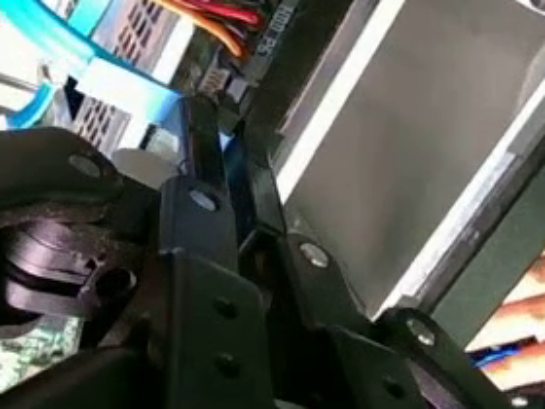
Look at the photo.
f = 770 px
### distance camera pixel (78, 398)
7.9 cm

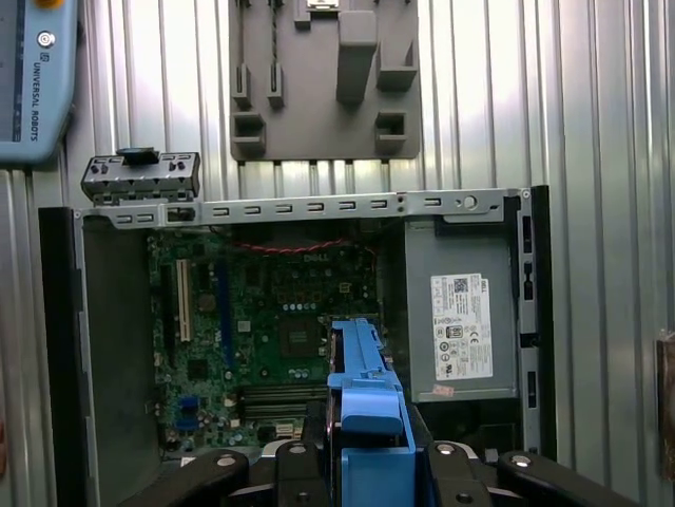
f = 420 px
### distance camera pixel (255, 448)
45.0 cm

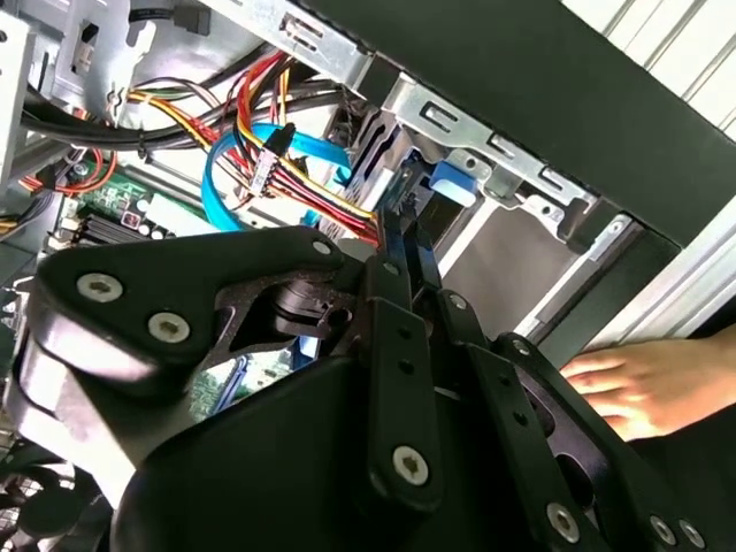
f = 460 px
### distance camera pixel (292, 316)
11.3 cm

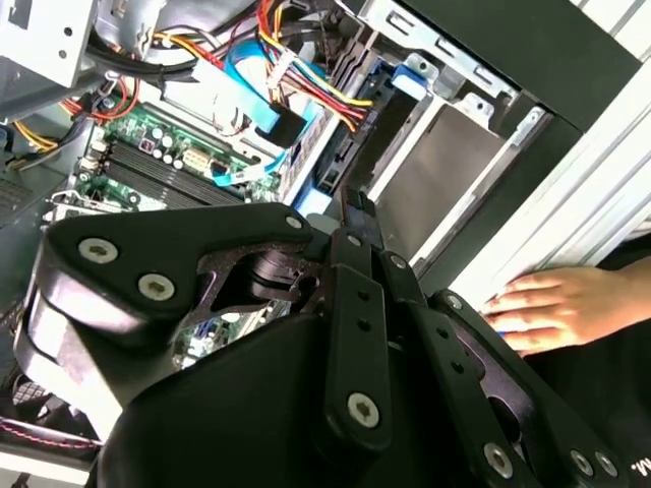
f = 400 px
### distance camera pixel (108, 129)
33.4 cm

